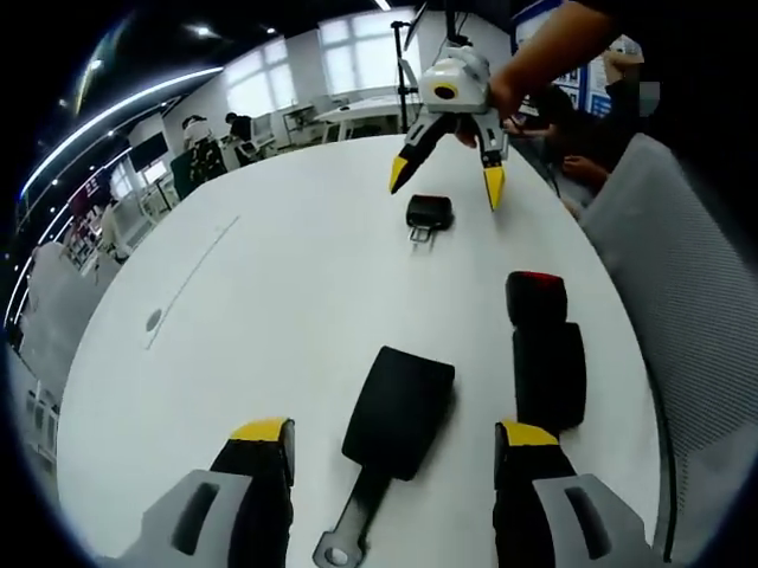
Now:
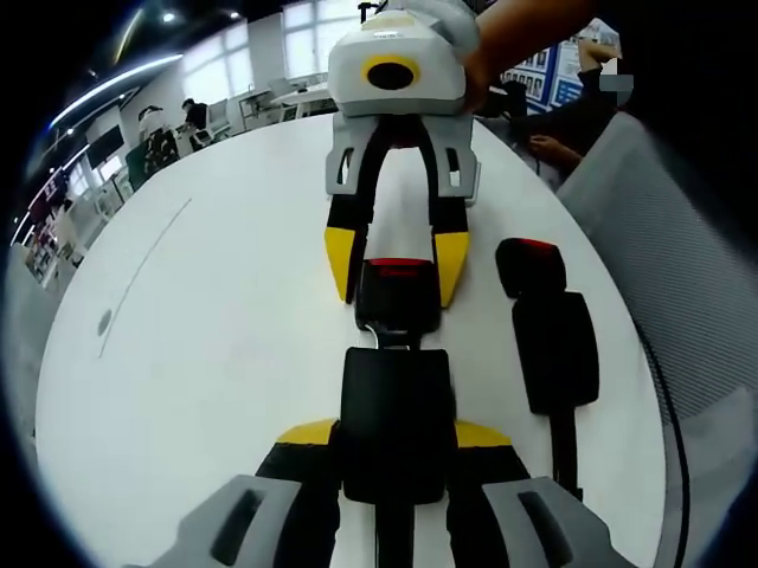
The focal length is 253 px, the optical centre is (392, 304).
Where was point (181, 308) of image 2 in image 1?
[231, 316]
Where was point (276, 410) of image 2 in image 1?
[306, 406]
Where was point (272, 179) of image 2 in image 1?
[315, 204]
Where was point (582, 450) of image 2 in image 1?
hidden
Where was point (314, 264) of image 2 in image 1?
[349, 288]
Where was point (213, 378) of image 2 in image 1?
[256, 376]
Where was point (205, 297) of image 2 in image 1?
[253, 309]
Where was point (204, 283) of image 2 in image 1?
[252, 297]
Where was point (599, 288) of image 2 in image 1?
[610, 317]
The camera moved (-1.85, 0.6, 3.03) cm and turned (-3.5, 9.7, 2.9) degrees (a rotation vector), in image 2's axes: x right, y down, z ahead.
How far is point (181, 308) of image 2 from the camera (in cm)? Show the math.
In image 1: (231, 316)
Lens distortion: too large to triangulate
Estimated depth ≈ 17.0 cm
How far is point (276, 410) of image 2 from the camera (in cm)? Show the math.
In image 1: (306, 406)
Lens distortion: too large to triangulate
Estimated depth ≈ 12.8 cm
